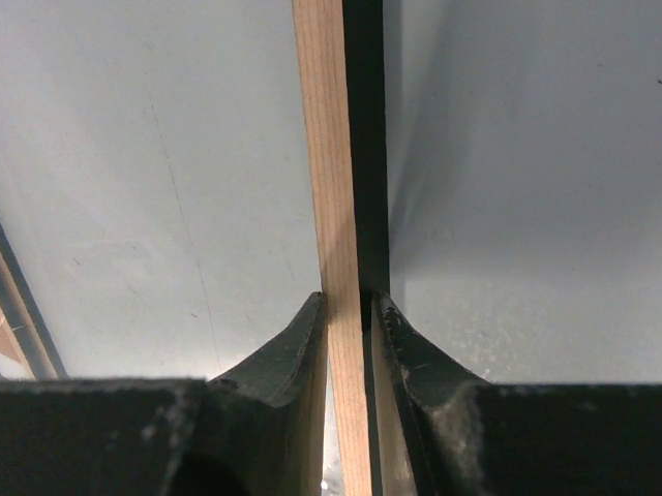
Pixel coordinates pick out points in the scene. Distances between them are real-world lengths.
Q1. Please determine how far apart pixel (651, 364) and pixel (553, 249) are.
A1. approximately 0.041 m

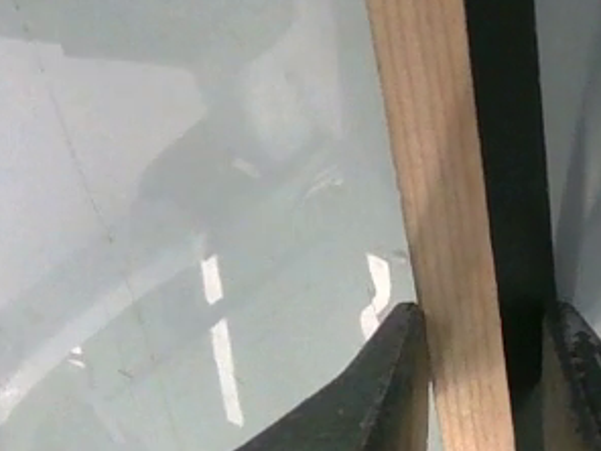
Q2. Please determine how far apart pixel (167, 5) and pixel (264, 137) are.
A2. approximately 0.029 m

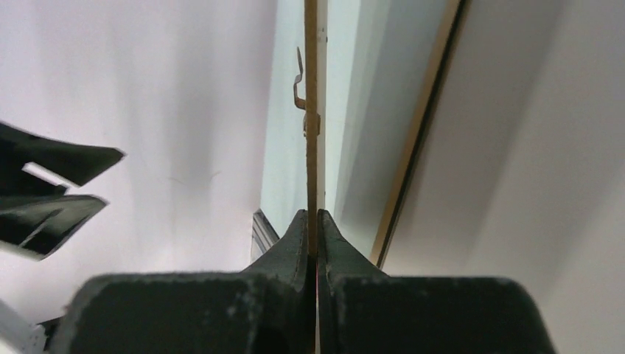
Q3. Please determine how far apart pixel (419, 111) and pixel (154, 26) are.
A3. approximately 0.605 m

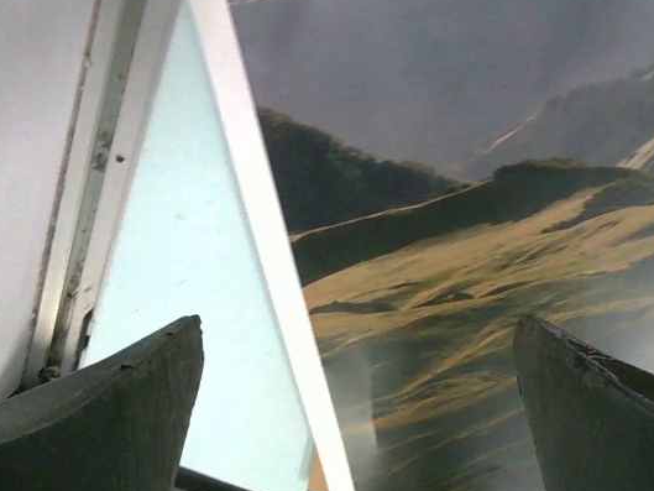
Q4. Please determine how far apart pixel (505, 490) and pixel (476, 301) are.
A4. approximately 0.107 m

